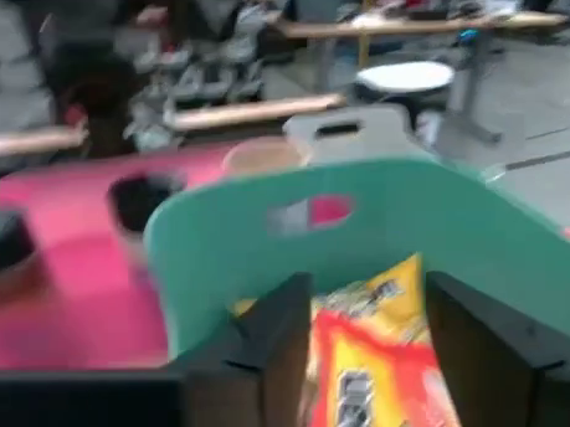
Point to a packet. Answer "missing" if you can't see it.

<364, 340>

